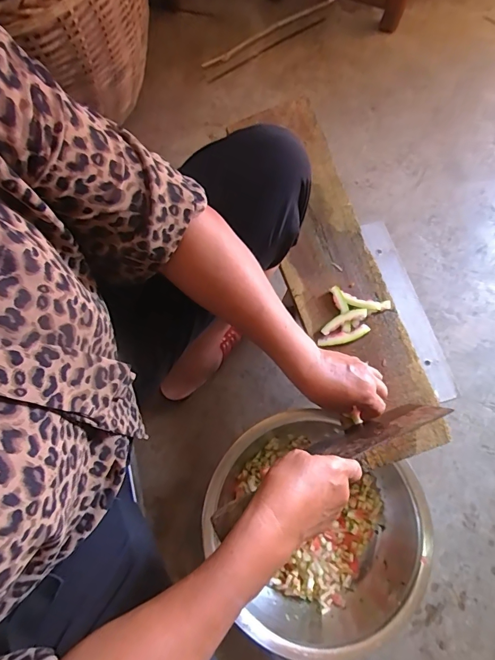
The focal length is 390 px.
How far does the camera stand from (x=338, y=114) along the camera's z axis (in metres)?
0.984

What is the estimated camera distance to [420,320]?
0.605 metres

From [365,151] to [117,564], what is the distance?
94.5 centimetres

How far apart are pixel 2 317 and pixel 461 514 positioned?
781 mm

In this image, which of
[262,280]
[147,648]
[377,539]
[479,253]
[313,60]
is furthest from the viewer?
[313,60]

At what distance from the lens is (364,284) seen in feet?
1.960

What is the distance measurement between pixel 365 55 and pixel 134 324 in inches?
41.68

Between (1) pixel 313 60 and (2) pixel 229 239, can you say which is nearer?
(2) pixel 229 239

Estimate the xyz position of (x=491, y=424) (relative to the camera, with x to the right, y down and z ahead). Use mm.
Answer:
(468, 181, 743)

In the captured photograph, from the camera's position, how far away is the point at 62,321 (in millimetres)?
254

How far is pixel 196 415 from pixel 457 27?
1.290 metres

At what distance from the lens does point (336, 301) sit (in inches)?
22.74

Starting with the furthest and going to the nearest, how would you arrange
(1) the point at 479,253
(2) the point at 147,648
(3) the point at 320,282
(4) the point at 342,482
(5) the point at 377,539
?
1. (1) the point at 479,253
2. (5) the point at 377,539
3. (3) the point at 320,282
4. (4) the point at 342,482
5. (2) the point at 147,648

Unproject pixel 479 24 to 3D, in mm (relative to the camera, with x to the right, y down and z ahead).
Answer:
(659, -869, 1101)

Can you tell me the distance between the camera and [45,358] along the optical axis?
24.3 cm

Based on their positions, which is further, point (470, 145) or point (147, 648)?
point (470, 145)

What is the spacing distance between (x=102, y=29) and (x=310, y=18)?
29.39 inches

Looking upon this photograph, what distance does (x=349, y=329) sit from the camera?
56.5 cm

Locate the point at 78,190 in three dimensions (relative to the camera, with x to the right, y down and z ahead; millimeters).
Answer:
(-119, -98, 274)

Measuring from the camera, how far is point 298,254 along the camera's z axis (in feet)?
1.990

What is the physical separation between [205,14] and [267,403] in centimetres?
108.5

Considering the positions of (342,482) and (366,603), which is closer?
(342,482)

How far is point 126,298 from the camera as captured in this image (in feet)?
1.369
